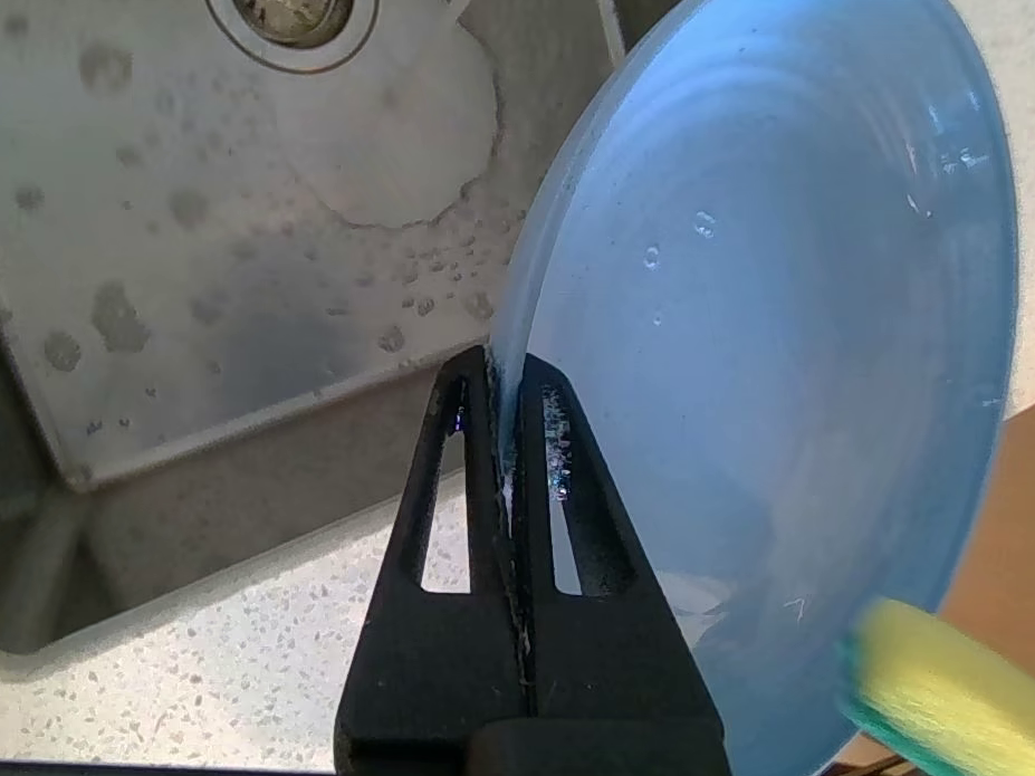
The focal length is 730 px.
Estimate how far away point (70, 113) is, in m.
0.43
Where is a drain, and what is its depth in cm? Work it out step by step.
Position in the image: (298, 32)
Endpoints: (226, 34), (370, 34)
Size in the image = 370 − 226 = 144 px
True size ≈ 9.7 cm
Depth = focal length × true size / size in the image = 730 × 9.7 / 144 = 49.2 cm
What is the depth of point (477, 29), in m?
0.53
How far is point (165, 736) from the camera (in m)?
0.27
